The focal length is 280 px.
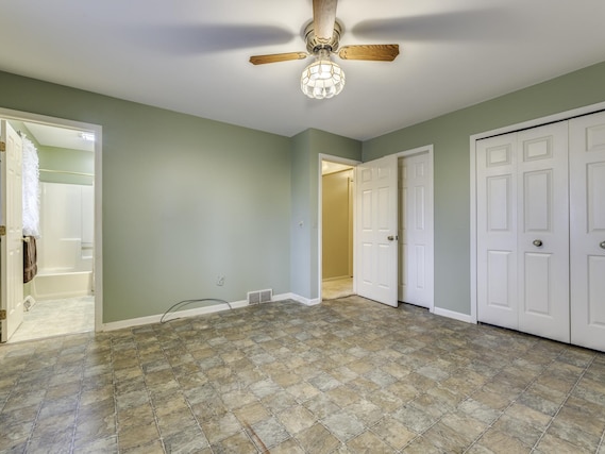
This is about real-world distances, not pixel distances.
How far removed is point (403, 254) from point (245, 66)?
3208 millimetres

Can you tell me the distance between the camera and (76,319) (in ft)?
10.6

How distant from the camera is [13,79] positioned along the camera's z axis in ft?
8.08

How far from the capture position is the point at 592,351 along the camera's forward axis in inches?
98.0

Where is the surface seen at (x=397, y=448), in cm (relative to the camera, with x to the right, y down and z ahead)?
(47, 109, 138)

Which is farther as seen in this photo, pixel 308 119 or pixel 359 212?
pixel 359 212

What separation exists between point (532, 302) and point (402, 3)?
9.72 ft

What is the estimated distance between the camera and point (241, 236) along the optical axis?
3.81 meters

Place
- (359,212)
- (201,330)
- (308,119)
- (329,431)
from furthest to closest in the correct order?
(359,212), (308,119), (201,330), (329,431)

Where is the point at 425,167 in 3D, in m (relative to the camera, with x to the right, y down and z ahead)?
(1.69, -0.82, 3.83)

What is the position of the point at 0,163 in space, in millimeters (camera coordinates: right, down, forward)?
(-2797, -591, 2478)

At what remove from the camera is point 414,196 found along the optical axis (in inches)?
156

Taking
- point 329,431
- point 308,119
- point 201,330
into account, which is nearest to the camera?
point 329,431

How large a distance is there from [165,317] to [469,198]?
12.5 ft

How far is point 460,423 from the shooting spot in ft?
5.11

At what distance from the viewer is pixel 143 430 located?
146 centimetres

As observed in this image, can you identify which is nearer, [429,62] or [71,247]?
[429,62]

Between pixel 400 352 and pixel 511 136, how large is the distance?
8.26ft

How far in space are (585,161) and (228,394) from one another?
3536mm

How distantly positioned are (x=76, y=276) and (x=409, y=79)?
5.37 metres

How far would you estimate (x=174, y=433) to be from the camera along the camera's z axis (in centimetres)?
145

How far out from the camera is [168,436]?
1.42 m

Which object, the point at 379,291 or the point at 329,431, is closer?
the point at 329,431
